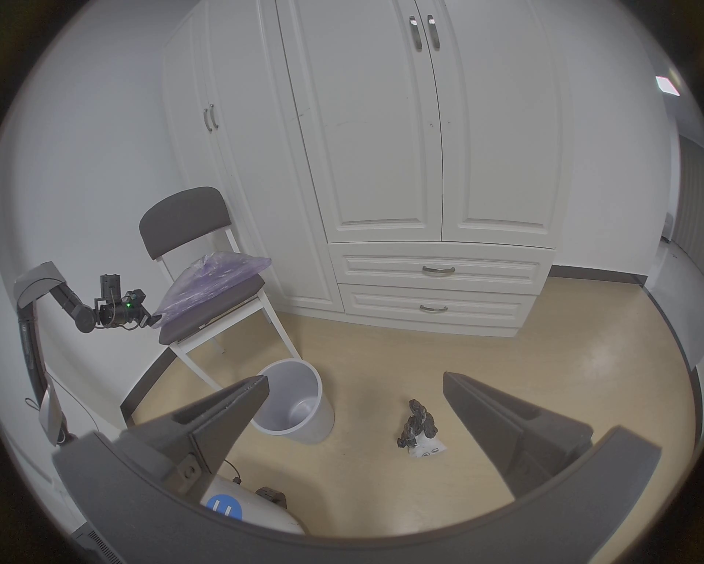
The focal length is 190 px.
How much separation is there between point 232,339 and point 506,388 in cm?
135.9

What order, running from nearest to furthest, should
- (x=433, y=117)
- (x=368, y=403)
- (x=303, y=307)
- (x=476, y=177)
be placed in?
1. (x=433, y=117)
2. (x=476, y=177)
3. (x=368, y=403)
4. (x=303, y=307)

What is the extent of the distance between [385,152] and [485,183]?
288 millimetres

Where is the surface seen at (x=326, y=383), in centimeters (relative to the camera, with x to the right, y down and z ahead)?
(-10.0, 40.4, 70.4)

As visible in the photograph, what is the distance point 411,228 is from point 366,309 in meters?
0.420

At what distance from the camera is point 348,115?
1.380 feet

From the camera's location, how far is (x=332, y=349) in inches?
33.25

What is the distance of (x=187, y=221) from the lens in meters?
0.606

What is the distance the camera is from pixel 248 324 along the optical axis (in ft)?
3.519

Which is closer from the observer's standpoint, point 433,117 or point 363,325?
point 433,117

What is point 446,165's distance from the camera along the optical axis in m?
0.429

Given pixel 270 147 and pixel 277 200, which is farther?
pixel 277 200

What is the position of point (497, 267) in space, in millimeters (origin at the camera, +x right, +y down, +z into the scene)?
(475, -51, 529)

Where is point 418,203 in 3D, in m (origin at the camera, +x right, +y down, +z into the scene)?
(0.195, -0.232, 0.518)

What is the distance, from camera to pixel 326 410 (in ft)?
1.606

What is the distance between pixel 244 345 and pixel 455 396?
1107mm

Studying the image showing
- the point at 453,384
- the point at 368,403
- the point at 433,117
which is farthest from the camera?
the point at 368,403

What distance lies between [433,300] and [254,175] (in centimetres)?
84.0

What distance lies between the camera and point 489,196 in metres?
0.431

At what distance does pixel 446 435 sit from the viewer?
1.523 ft

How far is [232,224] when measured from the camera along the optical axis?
0.806m

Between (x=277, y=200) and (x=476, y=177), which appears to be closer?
(x=476, y=177)

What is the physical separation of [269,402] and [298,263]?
1.821 feet
